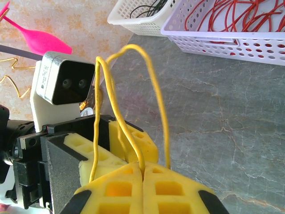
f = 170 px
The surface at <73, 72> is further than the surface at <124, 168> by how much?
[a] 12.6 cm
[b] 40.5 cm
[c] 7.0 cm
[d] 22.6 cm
[c]
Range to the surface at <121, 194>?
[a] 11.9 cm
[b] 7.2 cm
[b]
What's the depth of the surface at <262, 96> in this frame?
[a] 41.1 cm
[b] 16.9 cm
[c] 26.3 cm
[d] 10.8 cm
[c]
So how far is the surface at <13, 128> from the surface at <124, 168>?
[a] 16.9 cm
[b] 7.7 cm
[a]
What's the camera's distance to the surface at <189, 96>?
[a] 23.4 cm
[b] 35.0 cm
[b]
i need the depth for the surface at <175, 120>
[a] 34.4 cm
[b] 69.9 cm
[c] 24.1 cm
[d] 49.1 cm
[a]
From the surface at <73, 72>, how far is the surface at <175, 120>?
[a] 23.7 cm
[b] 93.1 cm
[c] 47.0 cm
[a]
